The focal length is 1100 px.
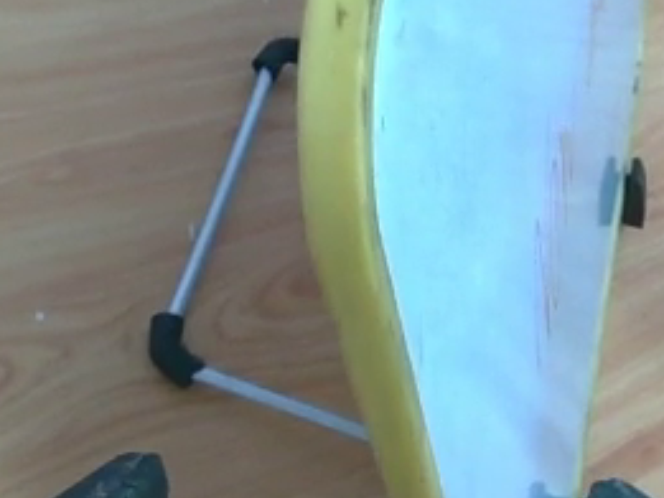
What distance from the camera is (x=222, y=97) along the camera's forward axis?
1.378 ft

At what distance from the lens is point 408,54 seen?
0.364 feet

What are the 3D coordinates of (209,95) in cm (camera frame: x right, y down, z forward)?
(-4.5, -5.6, 41.8)

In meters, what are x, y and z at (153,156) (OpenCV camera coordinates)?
(-0.062, -0.032, 0.392)

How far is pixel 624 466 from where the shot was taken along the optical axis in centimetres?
40.7

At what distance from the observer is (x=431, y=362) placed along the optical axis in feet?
0.432

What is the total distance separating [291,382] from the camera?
365 mm

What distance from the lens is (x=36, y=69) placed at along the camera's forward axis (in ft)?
1.282

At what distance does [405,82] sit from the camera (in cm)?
11.0

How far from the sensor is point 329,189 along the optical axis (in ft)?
0.333

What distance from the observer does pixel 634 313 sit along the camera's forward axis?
0.452m

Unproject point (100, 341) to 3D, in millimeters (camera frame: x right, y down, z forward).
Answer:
(-72, 29, 344)
